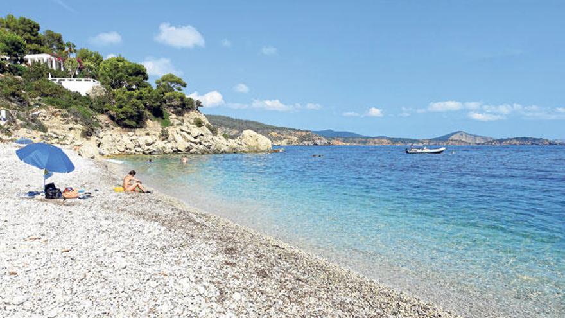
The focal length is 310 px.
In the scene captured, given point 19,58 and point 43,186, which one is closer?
point 43,186

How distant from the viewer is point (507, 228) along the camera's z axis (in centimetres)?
1359

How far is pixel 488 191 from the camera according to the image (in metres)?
23.1

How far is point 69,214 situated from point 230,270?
640 centimetres

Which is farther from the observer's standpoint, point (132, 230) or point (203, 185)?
point (203, 185)

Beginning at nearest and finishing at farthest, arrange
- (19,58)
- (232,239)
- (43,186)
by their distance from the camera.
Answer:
(232,239), (43,186), (19,58)

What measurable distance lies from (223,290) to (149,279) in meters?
1.51

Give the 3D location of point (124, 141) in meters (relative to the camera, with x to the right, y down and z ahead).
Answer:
(-31.19, -3.56, 60.44)

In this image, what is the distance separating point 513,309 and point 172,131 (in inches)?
2789

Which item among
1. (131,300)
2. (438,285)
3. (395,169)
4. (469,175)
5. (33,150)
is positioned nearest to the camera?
(131,300)

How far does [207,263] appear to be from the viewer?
7.54 metres

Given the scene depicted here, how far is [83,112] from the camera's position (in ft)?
199

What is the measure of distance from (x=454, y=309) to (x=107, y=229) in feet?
31.2

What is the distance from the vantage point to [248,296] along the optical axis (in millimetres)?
6258

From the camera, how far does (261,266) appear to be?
809 centimetres

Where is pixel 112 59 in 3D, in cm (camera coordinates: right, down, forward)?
(-4313, -2527, 7756)

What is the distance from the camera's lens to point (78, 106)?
61000 mm

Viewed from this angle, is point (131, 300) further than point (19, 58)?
No

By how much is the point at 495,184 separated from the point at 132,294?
30649 millimetres

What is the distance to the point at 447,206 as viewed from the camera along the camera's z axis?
58.9 ft

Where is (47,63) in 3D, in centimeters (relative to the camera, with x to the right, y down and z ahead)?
(-5306, -2149, 6906)

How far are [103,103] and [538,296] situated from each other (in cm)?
7718

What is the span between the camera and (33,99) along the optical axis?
54.5m
